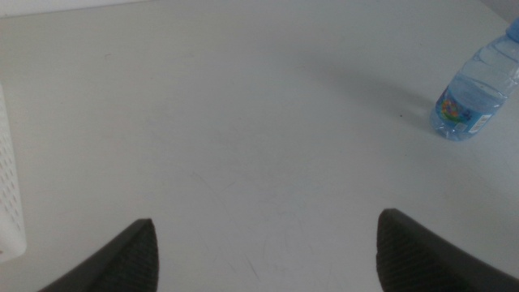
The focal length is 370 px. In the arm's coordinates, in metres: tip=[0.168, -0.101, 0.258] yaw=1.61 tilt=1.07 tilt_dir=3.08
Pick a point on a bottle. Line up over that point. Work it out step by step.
Bottle: at (483, 83)
Going straight down, the gripper lands: below the image
Error right in the image ≈ 0.269 m
Error up in the image ≈ 0.259 m
Image right, in the arm's axes = (cos(yaw), sin(yaw)) = (cos(1.61), sin(1.61)) = (-0.039, 0.999)
Image up, in the arm's axes = (-sin(yaw), cos(yaw)) = (-0.999, -0.039)
Move = error right · image right + error up · image up = 0.269 · (-0.039, 0.999) + 0.259 · (-0.999, -0.039) = (-0.269, 0.259) m
Goal = tip + move = (0.168, -0.101) + (-0.269, 0.259) = (-0.101, 0.158) m
Length of the move = √((-0.269)² + 0.259²) = 0.373 m
Lined up to begin with (within 0.02 m)? 0.373 ≥ 0.02, so no
